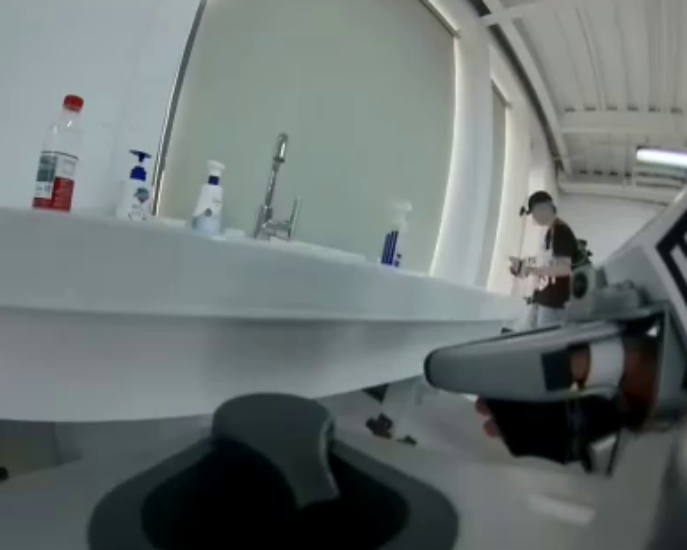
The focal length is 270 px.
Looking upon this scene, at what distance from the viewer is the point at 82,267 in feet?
0.301

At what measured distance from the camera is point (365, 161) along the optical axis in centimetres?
114.0

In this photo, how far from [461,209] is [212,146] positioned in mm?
1423

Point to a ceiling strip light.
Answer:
(682,161)

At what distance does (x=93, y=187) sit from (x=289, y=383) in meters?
0.562

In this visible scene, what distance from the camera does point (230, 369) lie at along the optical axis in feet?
0.589

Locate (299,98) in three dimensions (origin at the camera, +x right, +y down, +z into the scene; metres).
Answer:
(-0.123, -0.638, 0.878)

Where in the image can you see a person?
(549, 237)

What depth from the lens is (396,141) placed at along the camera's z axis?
125.9 cm

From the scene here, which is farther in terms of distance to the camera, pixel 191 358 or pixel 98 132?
pixel 98 132

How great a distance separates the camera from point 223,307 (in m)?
0.153

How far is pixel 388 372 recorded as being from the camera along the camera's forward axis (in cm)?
33.1

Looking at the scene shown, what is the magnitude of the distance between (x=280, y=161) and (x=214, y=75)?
0.498 meters

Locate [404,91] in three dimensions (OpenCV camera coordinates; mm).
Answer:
(353, -911, 1265)

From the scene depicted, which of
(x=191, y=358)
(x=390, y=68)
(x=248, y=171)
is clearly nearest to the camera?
(x=191, y=358)

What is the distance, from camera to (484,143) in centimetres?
161.4

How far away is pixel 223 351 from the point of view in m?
0.172

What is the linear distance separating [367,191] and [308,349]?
104.6 centimetres

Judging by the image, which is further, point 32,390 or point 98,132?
point 98,132
